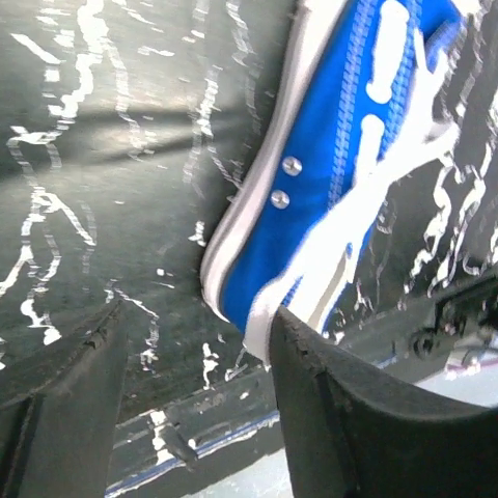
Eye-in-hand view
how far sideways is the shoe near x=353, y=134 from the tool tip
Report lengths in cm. 7.3 centimetres right, roughly.
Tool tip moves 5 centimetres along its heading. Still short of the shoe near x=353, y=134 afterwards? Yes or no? yes
